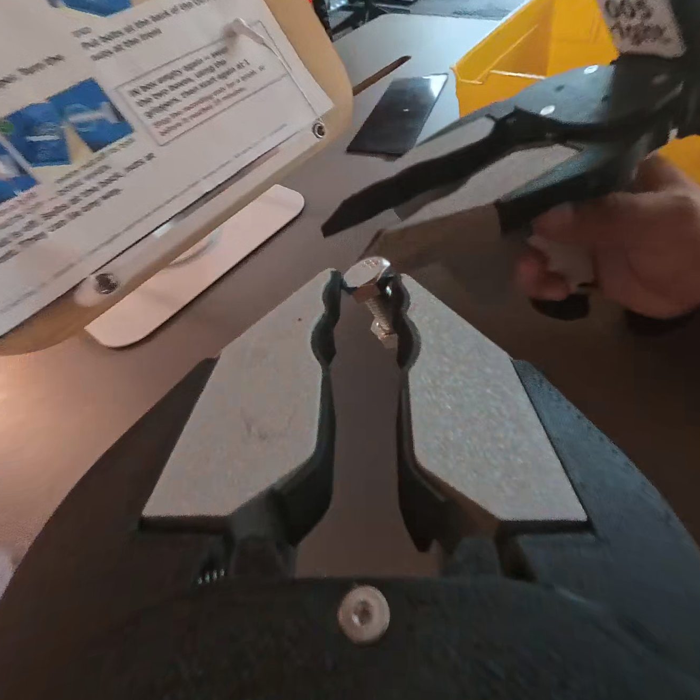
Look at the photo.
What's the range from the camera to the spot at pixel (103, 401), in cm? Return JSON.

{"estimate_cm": 32.3}

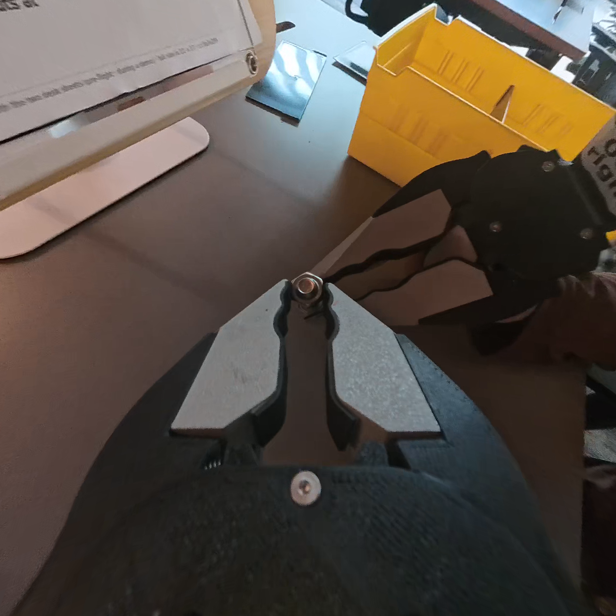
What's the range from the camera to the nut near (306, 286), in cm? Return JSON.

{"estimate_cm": 13.3}

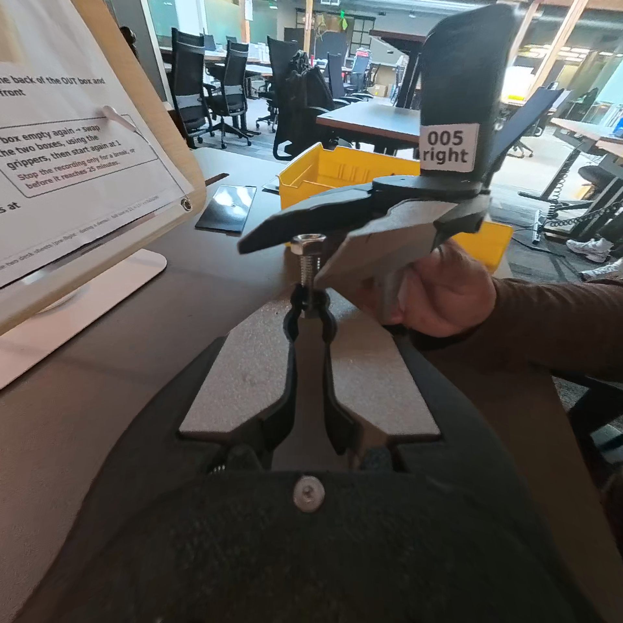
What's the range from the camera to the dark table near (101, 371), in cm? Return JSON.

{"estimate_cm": 22.5}

